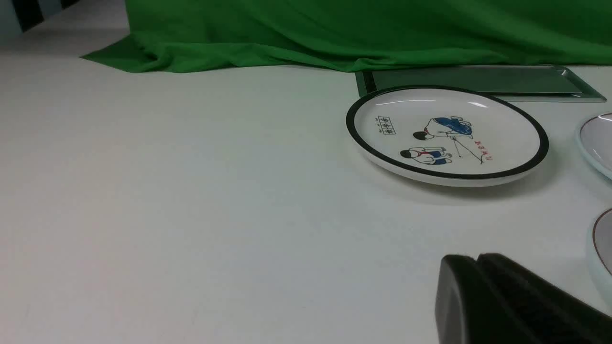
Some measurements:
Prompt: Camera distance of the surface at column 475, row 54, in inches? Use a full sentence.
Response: The camera is separated from the surface at column 475, row 54 by 23.7 in.

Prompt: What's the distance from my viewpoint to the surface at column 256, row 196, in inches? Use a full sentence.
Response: In camera coordinates, the surface at column 256, row 196 has a depth of 14.5 in.

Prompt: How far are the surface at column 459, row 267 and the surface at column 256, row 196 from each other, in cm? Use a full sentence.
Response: The distance from the surface at column 459, row 267 to the surface at column 256, row 196 is 27.3 cm.

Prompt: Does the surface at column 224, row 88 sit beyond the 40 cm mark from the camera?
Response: Yes.

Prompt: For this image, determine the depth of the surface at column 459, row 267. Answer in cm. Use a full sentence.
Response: The surface at column 459, row 267 lies at roughly 10.6 cm from the camera.

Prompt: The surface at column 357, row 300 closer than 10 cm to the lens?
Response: No.

